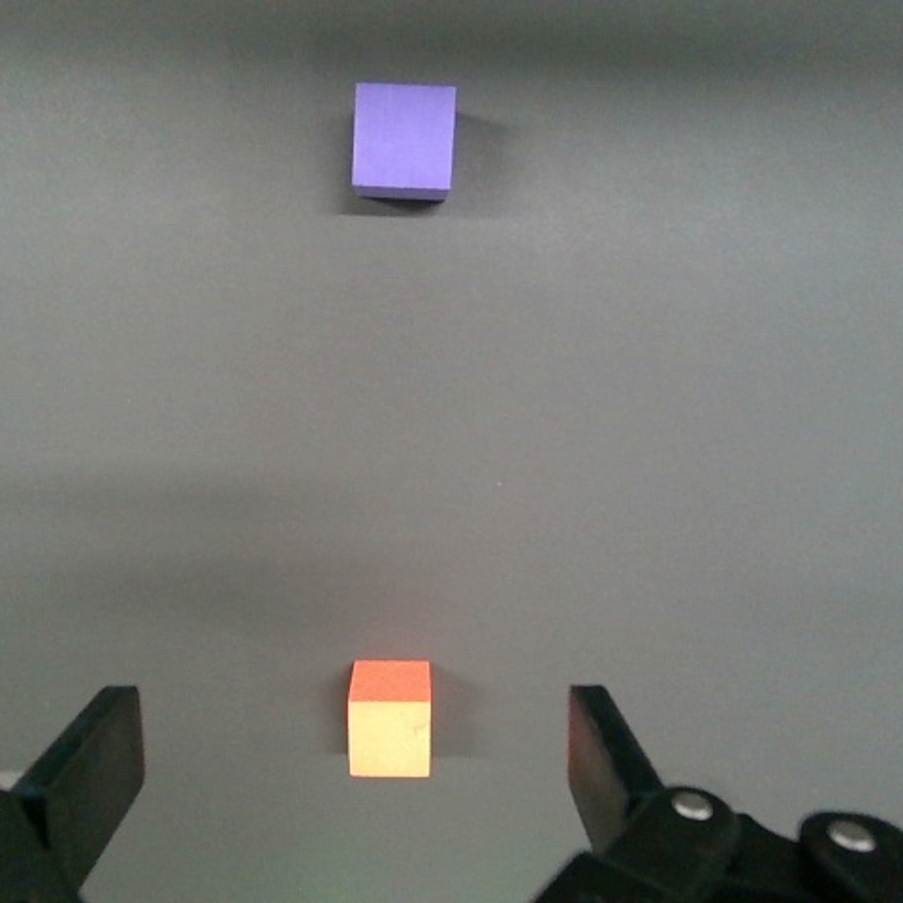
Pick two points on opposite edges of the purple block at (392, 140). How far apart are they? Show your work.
Real size ≈ 6.1 cm
Edges: (355, 139), (453, 144)
Apparent size = √((453 - 355)² + (144 - 139)²) = 98 px
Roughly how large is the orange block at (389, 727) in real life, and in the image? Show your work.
Real size ≈ 8.4 cm
Edges: (389, 661), (389, 776)
Apparent size = 776 - 661 = 115 px
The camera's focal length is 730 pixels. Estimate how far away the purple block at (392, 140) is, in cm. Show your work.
Depth = focal length × real size / apparent size = 730 × 6.1 / 98 = 45.4 cm
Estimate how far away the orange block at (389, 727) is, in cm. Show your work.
Depth = focal length × real size / apparent size = 730 × 8.4 / 115 = 53.3 cm
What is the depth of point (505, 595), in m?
0.573
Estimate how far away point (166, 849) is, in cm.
63.6
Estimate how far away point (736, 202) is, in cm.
50.4
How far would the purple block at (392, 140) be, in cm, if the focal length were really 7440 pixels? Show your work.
Depth = focal length × real size / apparent size = 7440 × 6.1 / 98 = 463.1 cm
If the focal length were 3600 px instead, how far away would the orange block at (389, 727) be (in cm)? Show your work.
Depth = focal length × real size / apparent size = 3600 × 8.4 / 115 = 263.0 cm
